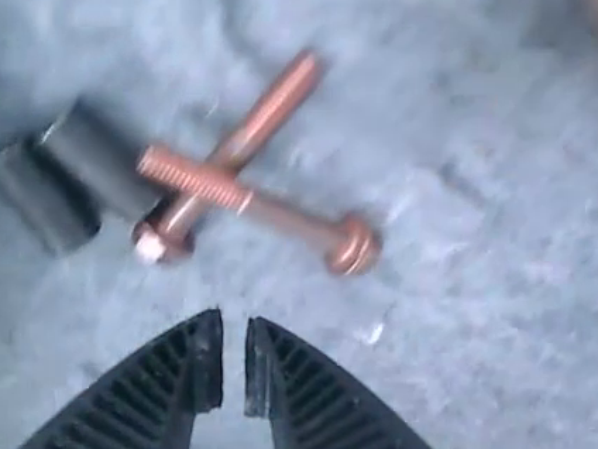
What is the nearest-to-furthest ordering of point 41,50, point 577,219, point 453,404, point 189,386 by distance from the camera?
1. point 189,386
2. point 41,50
3. point 577,219
4. point 453,404

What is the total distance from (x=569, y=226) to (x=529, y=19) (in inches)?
2.60

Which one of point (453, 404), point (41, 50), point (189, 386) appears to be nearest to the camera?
point (189, 386)

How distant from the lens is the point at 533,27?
167 mm

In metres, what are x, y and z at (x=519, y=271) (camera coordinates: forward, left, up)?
(0.205, -0.070, -0.015)

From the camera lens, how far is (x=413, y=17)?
164mm

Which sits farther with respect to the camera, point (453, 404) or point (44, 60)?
point (453, 404)

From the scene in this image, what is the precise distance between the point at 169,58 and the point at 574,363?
6.68 inches

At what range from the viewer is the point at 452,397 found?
0.761 feet

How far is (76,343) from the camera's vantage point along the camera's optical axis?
216mm

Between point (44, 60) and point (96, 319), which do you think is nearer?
point (44, 60)

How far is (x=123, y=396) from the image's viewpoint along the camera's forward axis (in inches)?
4.03

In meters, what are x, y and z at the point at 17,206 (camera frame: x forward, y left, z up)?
(0.174, 0.078, 0.005)

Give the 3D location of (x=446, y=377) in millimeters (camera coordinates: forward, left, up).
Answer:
(227, -52, -54)

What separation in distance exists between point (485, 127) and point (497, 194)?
22 millimetres

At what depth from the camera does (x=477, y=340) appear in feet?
0.717

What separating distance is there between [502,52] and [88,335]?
0.513 feet

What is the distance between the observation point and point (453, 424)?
239 mm

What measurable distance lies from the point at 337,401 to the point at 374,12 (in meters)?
0.102

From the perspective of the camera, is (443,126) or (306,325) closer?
(443,126)

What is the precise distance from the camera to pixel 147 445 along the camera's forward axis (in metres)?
0.094

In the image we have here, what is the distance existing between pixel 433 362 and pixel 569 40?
113 millimetres

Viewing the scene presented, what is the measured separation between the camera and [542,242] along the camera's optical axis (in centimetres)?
19.9
